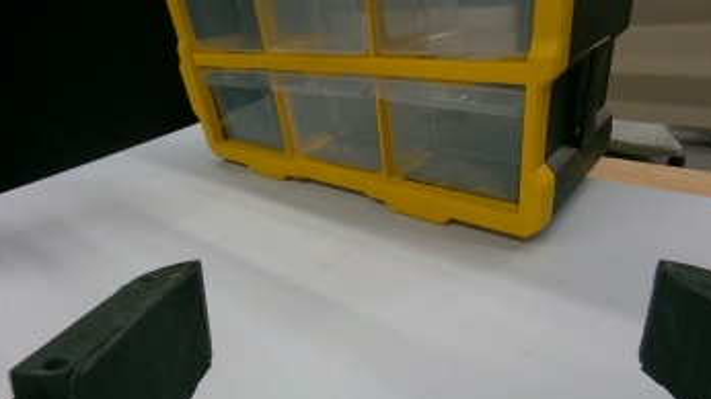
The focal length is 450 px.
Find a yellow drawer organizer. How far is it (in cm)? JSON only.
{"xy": [422, 103], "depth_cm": 30.8}
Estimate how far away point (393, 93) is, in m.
0.32
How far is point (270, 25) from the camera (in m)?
0.38
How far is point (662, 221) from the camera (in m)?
0.31
